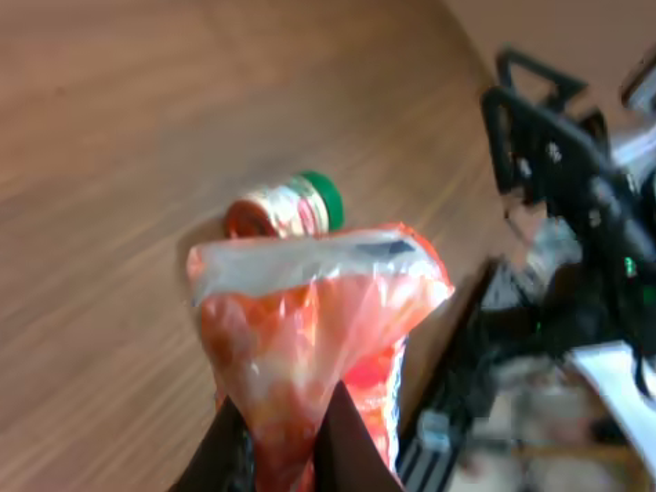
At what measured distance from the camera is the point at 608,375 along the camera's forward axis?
42.6cm

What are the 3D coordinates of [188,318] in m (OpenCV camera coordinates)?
(-0.105, 0.054, 0.328)

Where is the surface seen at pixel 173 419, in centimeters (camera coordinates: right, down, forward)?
(-10.6, 11.8, 29.7)

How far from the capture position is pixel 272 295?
82 mm

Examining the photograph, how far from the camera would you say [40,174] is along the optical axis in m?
0.294

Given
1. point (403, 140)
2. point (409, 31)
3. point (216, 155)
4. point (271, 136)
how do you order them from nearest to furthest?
point (216, 155), point (271, 136), point (403, 140), point (409, 31)

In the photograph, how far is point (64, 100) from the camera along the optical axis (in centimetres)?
32.1

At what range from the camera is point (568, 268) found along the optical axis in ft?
1.367

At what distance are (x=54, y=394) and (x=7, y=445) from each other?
34 mm

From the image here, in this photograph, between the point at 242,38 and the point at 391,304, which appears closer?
the point at 391,304

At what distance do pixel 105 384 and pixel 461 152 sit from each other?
57.1 centimetres

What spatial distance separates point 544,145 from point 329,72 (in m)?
0.296

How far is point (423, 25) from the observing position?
0.744 metres

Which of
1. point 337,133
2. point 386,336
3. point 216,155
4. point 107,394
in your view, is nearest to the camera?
point 386,336

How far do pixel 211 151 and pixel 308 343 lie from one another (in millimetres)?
342

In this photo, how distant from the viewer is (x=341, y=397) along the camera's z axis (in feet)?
0.253

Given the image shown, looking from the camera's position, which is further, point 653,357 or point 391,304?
point 653,357

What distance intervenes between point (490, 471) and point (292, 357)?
1.452 ft

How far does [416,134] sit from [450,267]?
185mm

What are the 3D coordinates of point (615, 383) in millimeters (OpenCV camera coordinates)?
(257, 124, 422)

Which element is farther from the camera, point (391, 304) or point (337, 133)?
point (337, 133)

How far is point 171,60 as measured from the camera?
39.7cm

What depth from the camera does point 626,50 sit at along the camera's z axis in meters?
0.800
